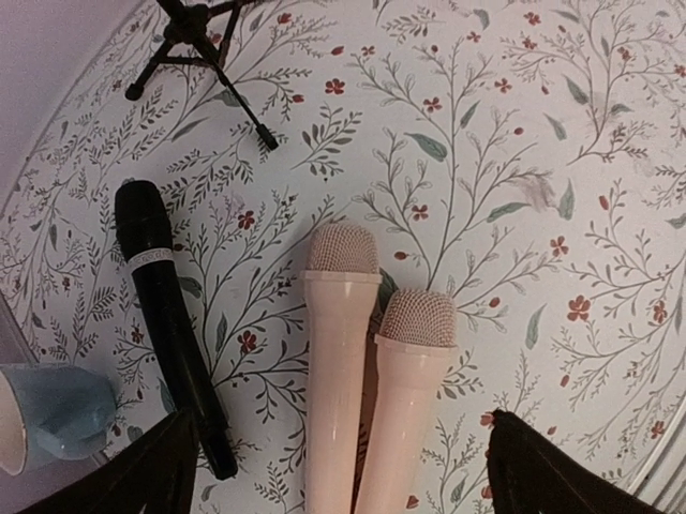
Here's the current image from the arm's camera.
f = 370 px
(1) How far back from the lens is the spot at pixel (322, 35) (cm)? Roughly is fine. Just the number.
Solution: 29
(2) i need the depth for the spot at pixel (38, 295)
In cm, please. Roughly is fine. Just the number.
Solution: 31
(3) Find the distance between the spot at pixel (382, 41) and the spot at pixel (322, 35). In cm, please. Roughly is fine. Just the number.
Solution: 5
